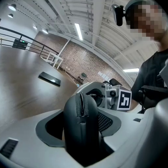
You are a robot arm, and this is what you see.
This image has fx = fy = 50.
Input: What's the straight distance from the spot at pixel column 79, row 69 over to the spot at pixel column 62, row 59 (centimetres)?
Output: 143 cm.
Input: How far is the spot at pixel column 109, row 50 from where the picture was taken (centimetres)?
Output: 272 cm.
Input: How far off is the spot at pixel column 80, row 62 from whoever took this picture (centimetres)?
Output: 351 cm.
